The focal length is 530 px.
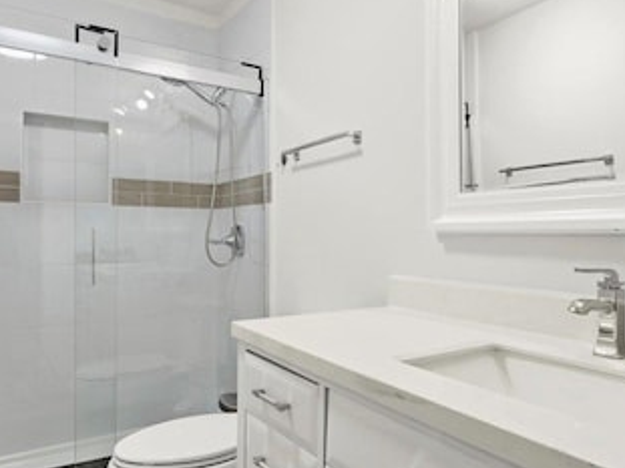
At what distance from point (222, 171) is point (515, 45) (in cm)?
180

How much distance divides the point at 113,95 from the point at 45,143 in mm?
373

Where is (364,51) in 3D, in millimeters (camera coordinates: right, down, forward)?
(191, -630, 1830)

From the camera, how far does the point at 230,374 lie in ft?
9.09

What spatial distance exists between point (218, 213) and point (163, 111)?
1.85ft

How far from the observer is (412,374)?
86 centimetres

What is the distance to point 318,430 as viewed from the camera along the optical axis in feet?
3.35

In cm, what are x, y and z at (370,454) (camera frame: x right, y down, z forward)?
(10, 37, 88)

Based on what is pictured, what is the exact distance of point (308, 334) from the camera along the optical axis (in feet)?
3.98

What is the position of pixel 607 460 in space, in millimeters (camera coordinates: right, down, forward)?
(305, 234, 511)

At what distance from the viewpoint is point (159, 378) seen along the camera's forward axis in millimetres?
2678

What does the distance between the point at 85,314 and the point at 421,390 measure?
2167 millimetres

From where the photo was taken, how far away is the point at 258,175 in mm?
2632

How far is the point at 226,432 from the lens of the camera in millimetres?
1772

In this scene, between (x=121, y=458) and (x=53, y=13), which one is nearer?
(x=121, y=458)

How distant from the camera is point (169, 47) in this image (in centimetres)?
289

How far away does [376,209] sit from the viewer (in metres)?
1.77

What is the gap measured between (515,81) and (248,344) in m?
0.94

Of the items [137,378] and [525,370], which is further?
[137,378]

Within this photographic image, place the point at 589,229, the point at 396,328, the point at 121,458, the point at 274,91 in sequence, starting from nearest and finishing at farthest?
the point at 589,229
the point at 396,328
the point at 121,458
the point at 274,91

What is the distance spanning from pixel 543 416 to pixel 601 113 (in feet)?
2.54

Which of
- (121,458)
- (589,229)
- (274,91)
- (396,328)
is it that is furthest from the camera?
(274,91)

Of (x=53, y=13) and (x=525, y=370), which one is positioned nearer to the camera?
(x=525, y=370)
